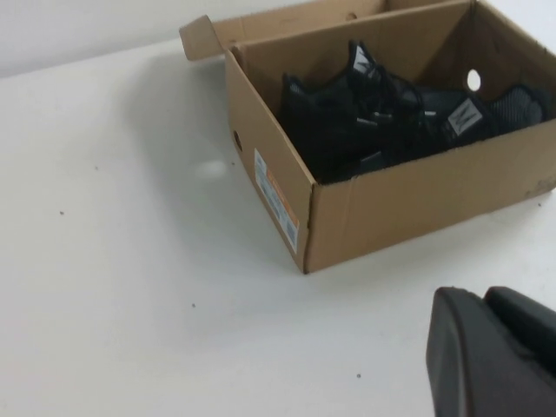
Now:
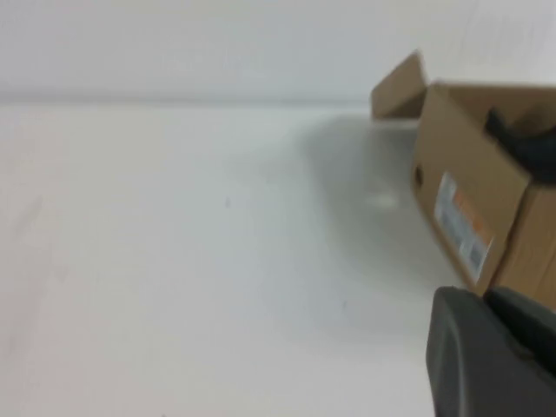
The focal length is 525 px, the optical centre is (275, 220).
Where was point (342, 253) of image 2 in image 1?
[180, 242]
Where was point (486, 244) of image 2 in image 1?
[295, 226]
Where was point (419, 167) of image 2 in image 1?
[235, 132]
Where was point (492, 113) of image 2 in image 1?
[285, 78]
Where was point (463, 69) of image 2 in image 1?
out of view
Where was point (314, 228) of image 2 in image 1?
[150, 218]
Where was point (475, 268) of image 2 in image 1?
[292, 241]
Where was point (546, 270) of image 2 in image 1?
[345, 236]
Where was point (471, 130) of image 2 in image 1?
[266, 120]
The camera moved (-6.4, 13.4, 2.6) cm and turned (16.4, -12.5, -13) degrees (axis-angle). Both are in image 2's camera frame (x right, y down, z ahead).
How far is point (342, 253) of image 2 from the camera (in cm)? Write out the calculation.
Match in image 1: (180, 242)
Lens distortion: small
With the camera's turn undone = (180, 242) rotated by (-16.4, 12.5, 13) degrees = (273, 386)
Disparity in y = 386 - 253 = 133 px
Pixels from centre = 386 - 220 = 166 px
Depth = (focal length × move down - pixels from centre × move ahead) / disparity = (525 × 13.4 - 166 × 2.6) / 133 = (7035 - 431.6) / 133 = 6603.4 / 133 = 49.6 cm
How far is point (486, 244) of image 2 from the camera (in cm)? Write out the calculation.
Match in image 1: (295, 226)
Lens distortion: small
With the camera's turn undone = (295, 226) rotated by (-16.4, 12.5, 13) degrees = (396, 402)
Disparity in y = 402 - 244 = 158 px
Pixels from centre = 402 - 220 = 182 px
Depth = (focal length × move down - pixels from centre × move ahead) / disparity = (525 × 13.4 - 182 × 2.6) / 158 = (7035 - 473.2) / 158 = 6561.8 / 158 = 41.5 cm
